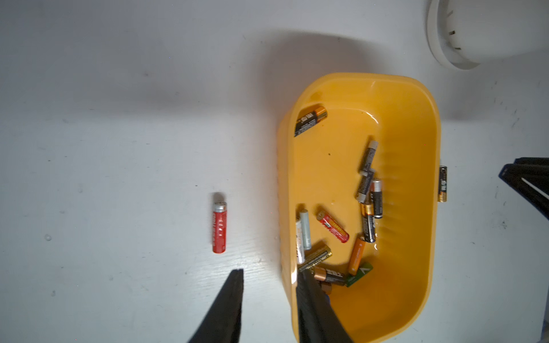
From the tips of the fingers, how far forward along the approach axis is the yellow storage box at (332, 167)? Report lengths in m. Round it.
0.14 metres.

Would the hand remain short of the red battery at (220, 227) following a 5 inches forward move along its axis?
Nope.

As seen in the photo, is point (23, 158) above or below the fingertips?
Above.

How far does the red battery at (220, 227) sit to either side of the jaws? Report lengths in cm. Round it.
Left: 5 centimetres.

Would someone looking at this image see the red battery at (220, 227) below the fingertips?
Nope.

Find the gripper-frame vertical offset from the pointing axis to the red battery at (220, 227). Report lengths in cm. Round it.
Down: 5 centimetres.

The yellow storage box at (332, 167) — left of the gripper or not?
Nope.

